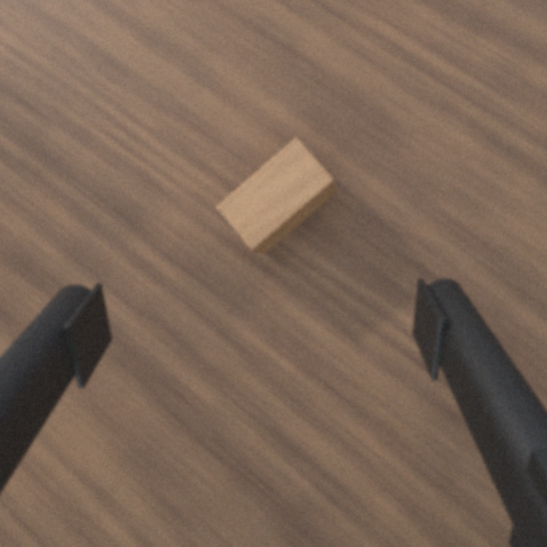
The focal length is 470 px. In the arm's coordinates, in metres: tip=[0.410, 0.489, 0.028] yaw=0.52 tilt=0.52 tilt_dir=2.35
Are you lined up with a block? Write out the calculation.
Block: pixel (278, 198)
Going straight down, the gripper lands at: (304, 298)
Error right in the image ≈ -0.010 m
Error up in the image ≈ 0.054 m
Image right, in the arm's axes = (cos(yaw), sin(yaw)) = (cos(0.52), sin(0.52)) = (0.868, 0.497)
Image up, in the arm's axes = (-sin(yaw), cos(yaw)) = (-0.497, 0.868)
Move = error right × image right + error up × image up = -0.010 × (0.868, 0.497) + 0.054 × (-0.497, 0.868) = (-0.036, 0.042) m
Target = tip + move = (0.410, 0.489) + (-0.036, 0.042) = (0.374, 0.531) m
Length of the move = √((-0.036)² + 0.042²) = 0.055 m
Lined up (within 0.02 m)? 0.055 ≥ 0.02, so no
